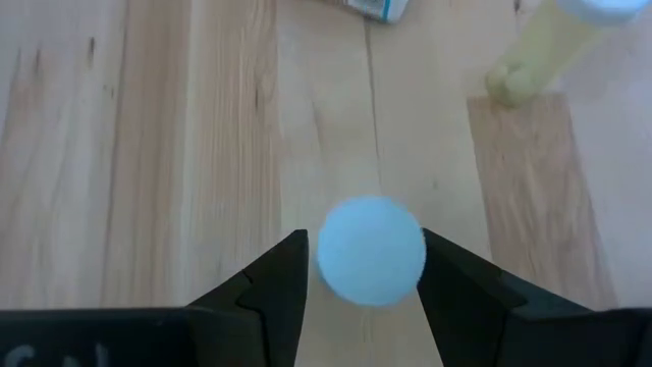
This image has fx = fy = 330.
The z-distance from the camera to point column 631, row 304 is 13.0cm.
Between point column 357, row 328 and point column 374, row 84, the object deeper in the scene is point column 374, row 84.
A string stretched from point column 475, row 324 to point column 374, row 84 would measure 11.8cm.
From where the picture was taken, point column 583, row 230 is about 13.7cm away.
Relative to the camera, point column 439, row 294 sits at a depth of 8.4cm.
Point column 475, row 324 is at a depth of 6.8cm.
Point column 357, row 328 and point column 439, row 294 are 5.8cm apart.
